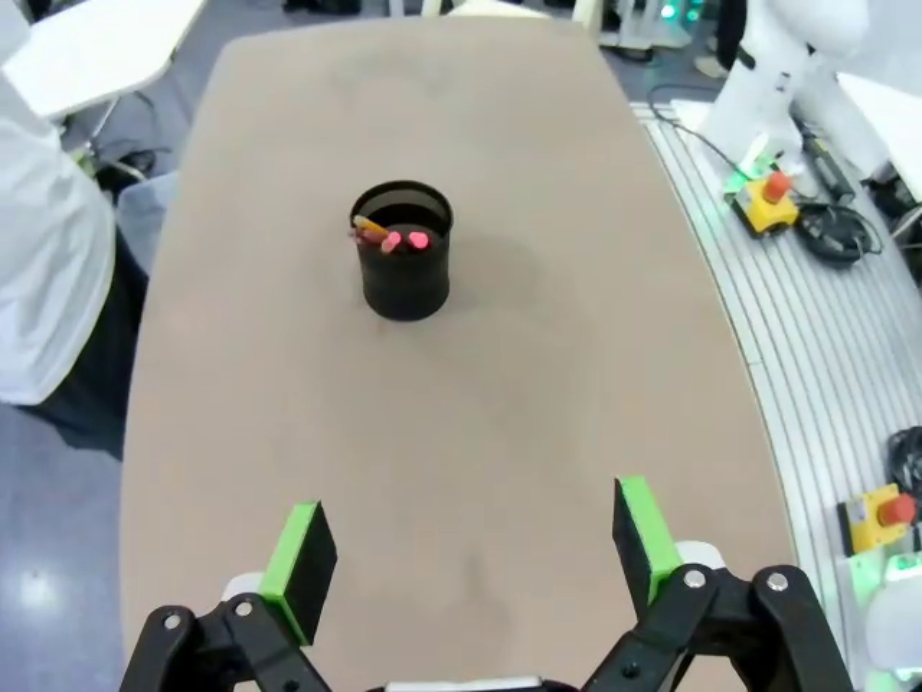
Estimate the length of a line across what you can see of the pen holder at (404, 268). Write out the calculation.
Real span ≈ 12.3 cm
Edge pixels: (401, 180), (401, 320)
Apparent span = 320 − 180 = 140 px
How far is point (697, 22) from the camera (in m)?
2.464
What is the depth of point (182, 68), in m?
2.065
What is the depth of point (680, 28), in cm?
230.7
